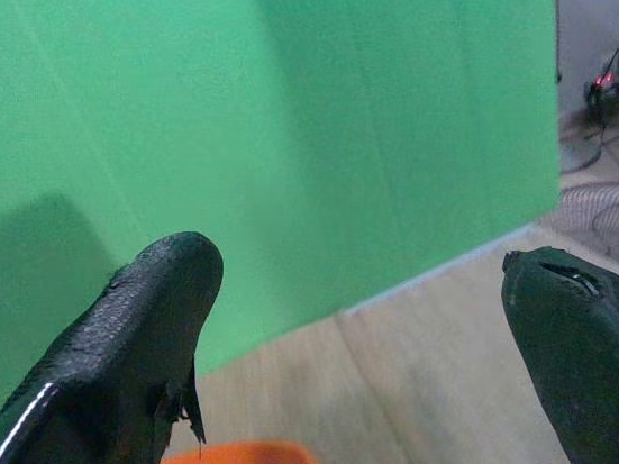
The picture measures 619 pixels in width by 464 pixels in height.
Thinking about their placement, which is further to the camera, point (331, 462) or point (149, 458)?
point (331, 462)

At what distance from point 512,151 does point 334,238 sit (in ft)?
0.590

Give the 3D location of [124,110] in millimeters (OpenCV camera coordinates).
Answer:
(-121, -79, 298)

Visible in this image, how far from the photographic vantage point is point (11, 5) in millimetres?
261

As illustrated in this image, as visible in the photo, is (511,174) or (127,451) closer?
(127,451)

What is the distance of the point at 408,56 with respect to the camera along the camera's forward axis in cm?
33.9

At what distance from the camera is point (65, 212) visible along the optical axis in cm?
31.2

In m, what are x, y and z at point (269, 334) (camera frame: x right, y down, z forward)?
(-0.035, 0.090, 0.401)

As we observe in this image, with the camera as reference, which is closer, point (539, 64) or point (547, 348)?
point (547, 348)

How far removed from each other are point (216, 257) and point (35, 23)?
0.828 feet

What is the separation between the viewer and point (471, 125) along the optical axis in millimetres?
377

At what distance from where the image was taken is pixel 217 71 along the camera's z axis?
0.306 m

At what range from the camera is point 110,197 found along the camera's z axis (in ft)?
1.040

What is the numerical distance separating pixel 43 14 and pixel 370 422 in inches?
12.82

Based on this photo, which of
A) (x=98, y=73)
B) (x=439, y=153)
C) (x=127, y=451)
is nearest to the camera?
(x=127, y=451)

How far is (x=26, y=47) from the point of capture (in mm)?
270

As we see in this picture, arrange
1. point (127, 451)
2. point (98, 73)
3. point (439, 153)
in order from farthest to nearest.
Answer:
point (439, 153) → point (98, 73) → point (127, 451)

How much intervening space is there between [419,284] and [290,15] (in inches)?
9.82

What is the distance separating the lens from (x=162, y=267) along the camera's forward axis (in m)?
0.079

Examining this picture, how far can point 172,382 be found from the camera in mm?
77

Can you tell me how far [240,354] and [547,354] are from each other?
13.62 inches

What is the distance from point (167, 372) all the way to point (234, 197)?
273mm

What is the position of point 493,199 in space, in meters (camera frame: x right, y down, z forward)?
(0.171, -0.030, 0.414)
